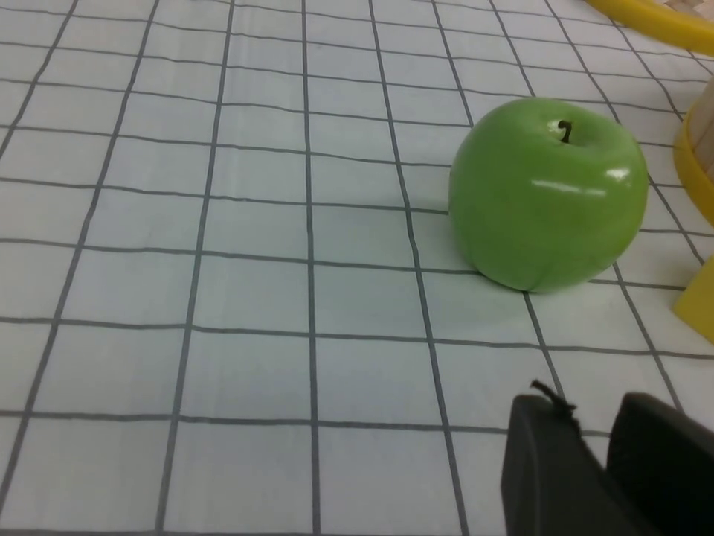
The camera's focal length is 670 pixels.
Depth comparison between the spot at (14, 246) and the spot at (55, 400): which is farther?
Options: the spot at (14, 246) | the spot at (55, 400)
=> the spot at (14, 246)
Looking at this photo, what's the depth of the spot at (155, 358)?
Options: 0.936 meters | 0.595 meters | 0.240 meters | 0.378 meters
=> 0.240 meters
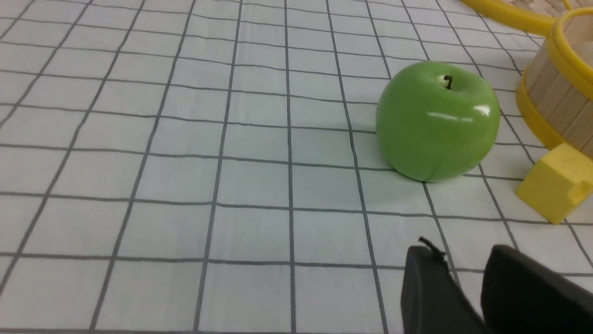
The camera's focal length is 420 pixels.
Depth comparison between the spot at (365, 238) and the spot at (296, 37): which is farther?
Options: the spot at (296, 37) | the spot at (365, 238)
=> the spot at (296, 37)
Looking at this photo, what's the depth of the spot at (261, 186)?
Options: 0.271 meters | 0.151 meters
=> 0.271 meters
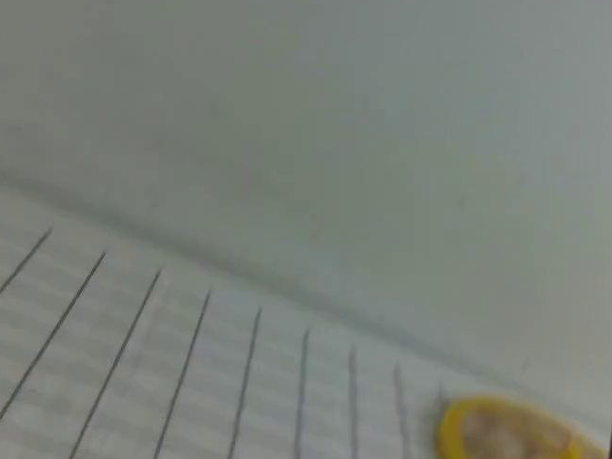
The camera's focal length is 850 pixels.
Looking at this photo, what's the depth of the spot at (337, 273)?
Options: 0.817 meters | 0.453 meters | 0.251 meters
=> 0.817 meters
